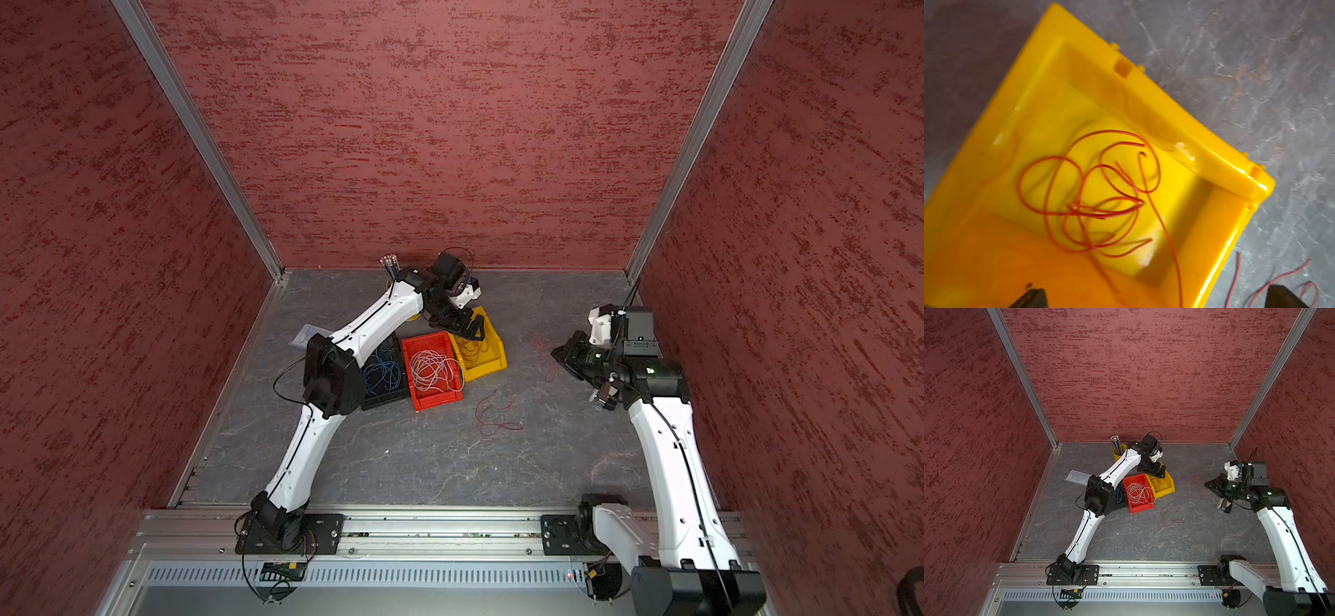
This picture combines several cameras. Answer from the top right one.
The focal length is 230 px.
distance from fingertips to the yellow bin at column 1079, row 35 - 10.6 centimeters
